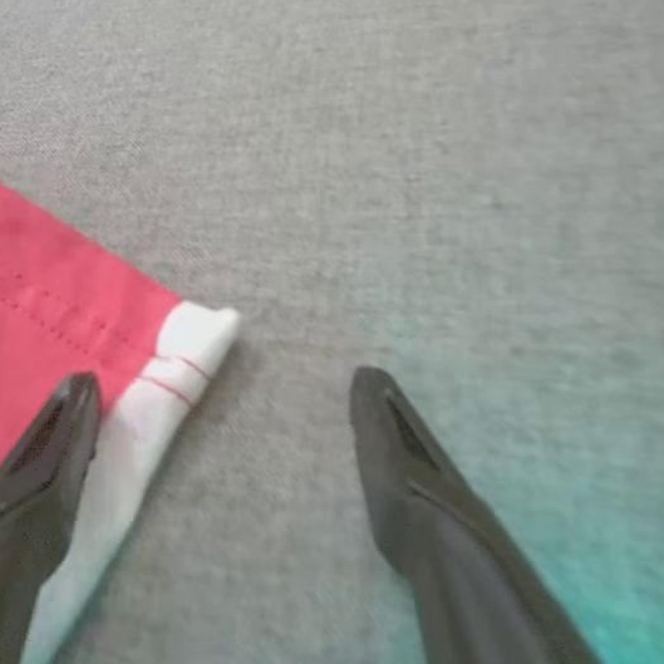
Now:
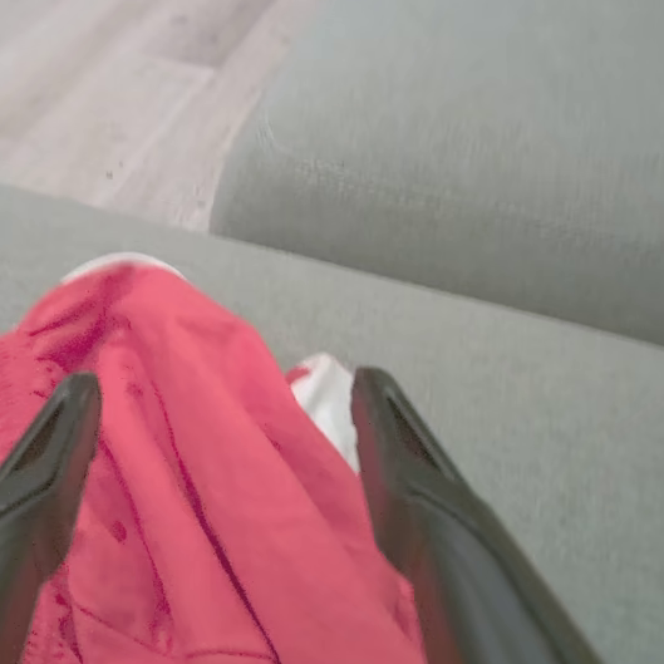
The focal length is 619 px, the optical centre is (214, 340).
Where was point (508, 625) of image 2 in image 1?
on the gripper
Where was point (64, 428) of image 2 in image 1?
on the gripper
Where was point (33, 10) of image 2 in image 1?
out of view
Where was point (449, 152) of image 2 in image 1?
out of view
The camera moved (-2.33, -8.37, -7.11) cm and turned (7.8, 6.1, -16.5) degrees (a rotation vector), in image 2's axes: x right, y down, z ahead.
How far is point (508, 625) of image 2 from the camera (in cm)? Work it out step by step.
In image 1: it moves with the camera, so can't triangulate
Estimated depth ≈ 6.3 cm
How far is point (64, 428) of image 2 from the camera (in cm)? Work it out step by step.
In image 1: it moves with the camera, so can't triangulate
Estimated depth ≈ 9.2 cm
